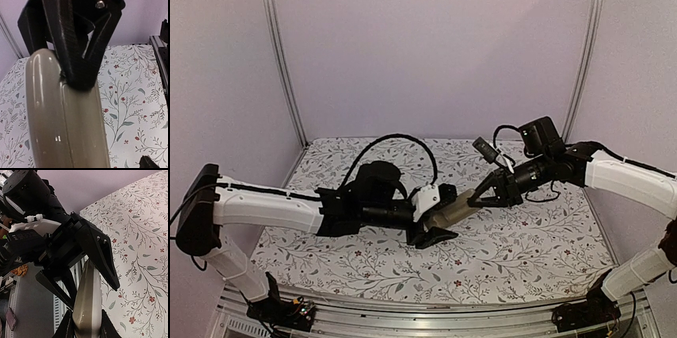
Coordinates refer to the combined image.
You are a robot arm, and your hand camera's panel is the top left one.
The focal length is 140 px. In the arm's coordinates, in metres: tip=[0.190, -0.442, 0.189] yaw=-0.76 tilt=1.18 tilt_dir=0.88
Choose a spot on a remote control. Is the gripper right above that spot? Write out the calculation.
Remote control: at (67, 132)
Where the gripper would land: (98, 163)
Gap right in the image: about -0.006 m
Gap up in the image: about 0.003 m
Image right, in the arm's axes = (cos(yaw), sin(yaw)) = (cos(-0.76), sin(-0.76)) = (0.725, -0.689)
Image up, in the arm's axes = (-sin(yaw), cos(yaw)) = (0.689, 0.725)
Move = gap right * image right + gap up * image up = -0.006 * (0.725, -0.689) + 0.003 * (0.689, 0.725) = (-0.002, 0.006) m
Target = tip + move = (0.190, -0.442) + (-0.002, 0.006) = (0.188, -0.436) m
Length of the move = sqrt((-0.002)^2 + 0.006^2) = 0.006 m
Lined up (within 0.02 m)? 0.006 < 0.02, so yes
